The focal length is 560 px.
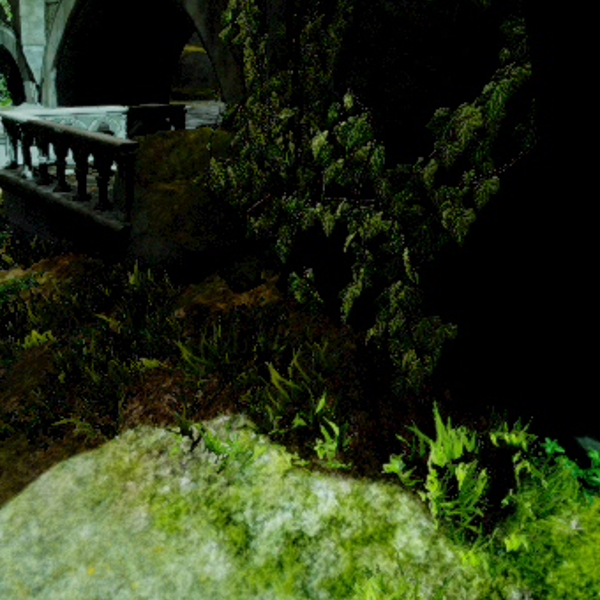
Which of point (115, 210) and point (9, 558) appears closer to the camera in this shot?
point (9, 558)

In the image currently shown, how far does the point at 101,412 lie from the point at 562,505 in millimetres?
3062

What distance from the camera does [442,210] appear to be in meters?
3.93

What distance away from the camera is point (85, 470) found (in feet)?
13.2

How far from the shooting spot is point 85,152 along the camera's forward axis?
6.75m

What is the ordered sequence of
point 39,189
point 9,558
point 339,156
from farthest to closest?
point 39,189 > point 339,156 > point 9,558

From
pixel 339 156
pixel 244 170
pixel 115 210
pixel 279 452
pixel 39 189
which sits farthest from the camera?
pixel 39 189

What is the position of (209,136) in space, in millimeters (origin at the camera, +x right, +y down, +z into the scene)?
(-1190, -2135, 7018)

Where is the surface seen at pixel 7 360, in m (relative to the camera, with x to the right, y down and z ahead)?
(-2.69, 0.55, 4.96)

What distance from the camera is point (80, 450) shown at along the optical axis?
13.7 ft

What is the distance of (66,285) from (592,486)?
4.90 meters

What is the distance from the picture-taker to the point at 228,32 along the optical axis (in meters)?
5.72

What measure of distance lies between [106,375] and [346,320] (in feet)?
6.74

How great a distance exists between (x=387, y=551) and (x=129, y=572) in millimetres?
1542

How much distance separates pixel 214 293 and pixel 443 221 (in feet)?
7.50

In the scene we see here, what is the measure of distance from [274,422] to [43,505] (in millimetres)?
1641

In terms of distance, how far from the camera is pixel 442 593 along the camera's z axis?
336 centimetres

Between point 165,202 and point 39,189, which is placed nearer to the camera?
point 165,202

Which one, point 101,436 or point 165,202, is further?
point 165,202

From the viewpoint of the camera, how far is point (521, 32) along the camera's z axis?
11.2ft

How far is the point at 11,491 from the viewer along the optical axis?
151 inches

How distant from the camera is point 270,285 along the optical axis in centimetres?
515

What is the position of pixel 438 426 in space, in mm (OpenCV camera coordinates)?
(866, 788, 4026)
